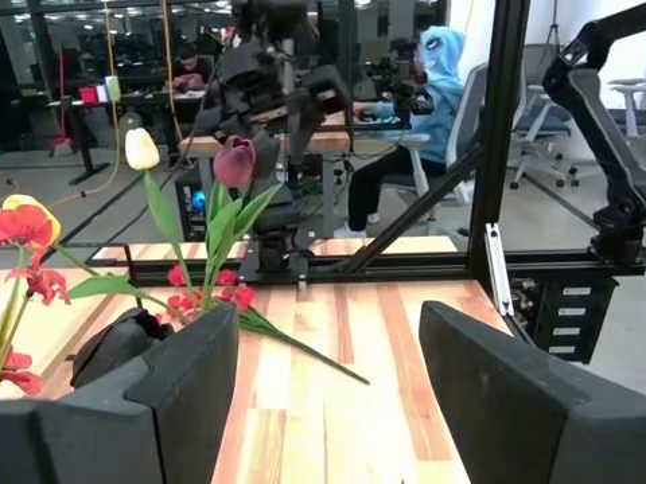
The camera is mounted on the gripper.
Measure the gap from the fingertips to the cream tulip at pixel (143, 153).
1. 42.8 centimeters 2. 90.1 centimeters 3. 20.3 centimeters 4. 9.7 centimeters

1.

